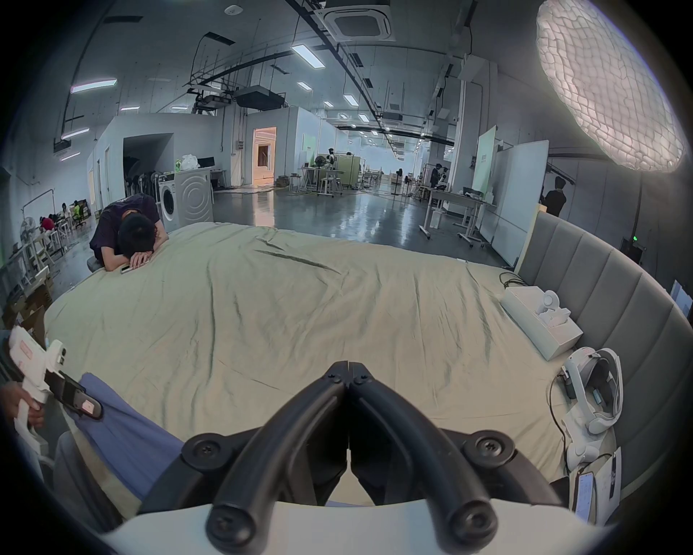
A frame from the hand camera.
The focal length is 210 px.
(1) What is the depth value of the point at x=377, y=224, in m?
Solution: 3.30m
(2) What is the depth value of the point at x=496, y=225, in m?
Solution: 2.83m
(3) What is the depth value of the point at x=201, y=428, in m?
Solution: 0.21m
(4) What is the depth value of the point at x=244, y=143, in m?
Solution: 6.08m
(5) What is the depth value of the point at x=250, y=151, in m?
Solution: 6.18m
